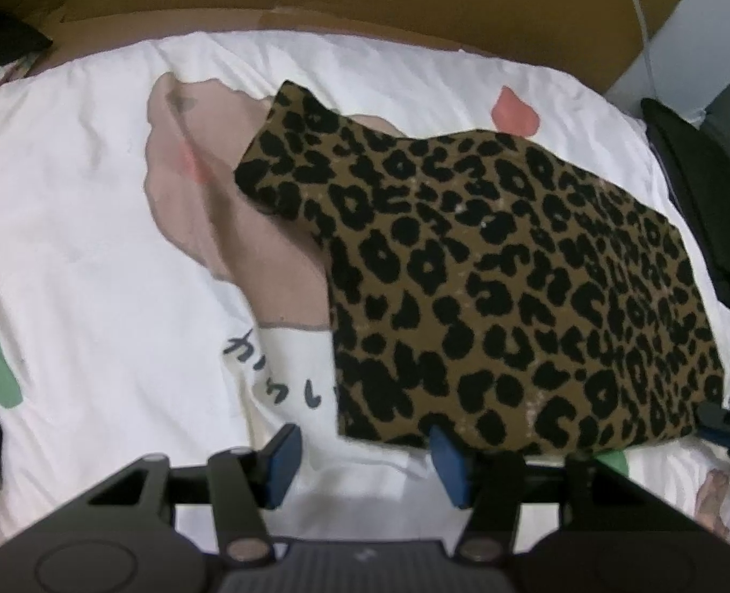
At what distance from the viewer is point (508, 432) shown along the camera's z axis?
0.571 ft

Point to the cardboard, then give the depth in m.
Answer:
[369,4], 0.364 m

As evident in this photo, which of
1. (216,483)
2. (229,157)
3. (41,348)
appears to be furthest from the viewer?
(229,157)

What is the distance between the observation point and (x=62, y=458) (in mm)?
138

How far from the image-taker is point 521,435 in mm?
175

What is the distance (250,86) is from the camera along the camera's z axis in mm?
263

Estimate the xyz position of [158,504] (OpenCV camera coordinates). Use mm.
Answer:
(-43, 42, 66)

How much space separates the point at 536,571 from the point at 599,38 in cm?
55.4

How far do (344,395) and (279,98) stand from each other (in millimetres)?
189

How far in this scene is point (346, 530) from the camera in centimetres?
16.3

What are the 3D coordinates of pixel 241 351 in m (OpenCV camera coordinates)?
(-0.056, 0.024, 0.174)

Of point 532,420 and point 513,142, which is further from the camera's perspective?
point 513,142

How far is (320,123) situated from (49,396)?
225 mm

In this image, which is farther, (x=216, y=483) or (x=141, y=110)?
(x=141, y=110)

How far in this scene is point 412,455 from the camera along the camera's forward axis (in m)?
0.188

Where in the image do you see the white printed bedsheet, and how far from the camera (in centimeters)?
(89, 260), 18.4 centimeters

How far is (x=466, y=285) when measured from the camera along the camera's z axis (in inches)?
7.81

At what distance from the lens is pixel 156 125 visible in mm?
225

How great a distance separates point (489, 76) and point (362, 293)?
0.312 meters
